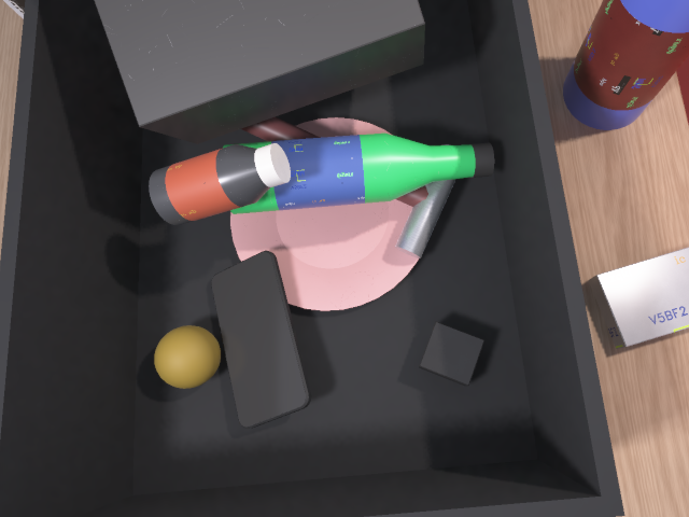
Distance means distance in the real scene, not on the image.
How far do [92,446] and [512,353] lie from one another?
37.7 cm

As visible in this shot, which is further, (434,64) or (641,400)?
(434,64)

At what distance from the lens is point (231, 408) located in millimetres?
509

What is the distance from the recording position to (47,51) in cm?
44.8

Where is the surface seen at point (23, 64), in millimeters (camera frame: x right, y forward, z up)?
(-252, 430, 153)

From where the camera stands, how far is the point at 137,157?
0.578m

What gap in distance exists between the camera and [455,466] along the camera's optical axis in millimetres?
467

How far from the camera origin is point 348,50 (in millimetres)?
350

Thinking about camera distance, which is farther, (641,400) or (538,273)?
(641,400)

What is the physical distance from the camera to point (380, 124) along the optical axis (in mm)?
561

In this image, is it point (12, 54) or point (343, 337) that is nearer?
point (343, 337)

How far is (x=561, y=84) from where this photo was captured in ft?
1.798

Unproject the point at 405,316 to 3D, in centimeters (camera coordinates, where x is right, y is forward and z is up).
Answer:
(6.0, 50.7, -5.7)

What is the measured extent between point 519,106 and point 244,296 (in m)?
0.301

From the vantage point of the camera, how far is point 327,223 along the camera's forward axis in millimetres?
537

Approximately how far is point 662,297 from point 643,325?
3.3 centimetres

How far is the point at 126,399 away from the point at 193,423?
6.6 centimetres
